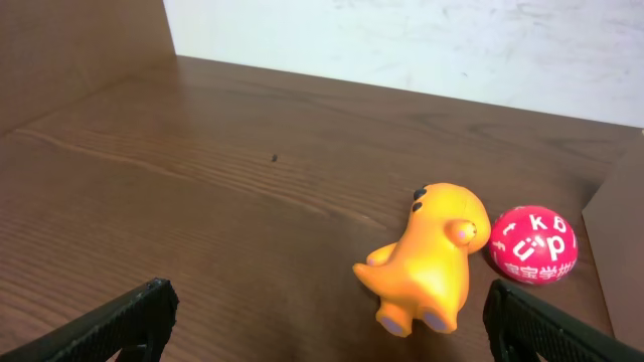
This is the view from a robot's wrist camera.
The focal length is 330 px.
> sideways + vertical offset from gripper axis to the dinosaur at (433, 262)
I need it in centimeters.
It's 7.2 cm right and 7.0 cm down in the gripper's frame.
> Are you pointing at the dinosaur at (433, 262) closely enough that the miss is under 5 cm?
no
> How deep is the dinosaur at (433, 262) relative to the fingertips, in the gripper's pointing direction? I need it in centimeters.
9.9 cm from the fingertips.
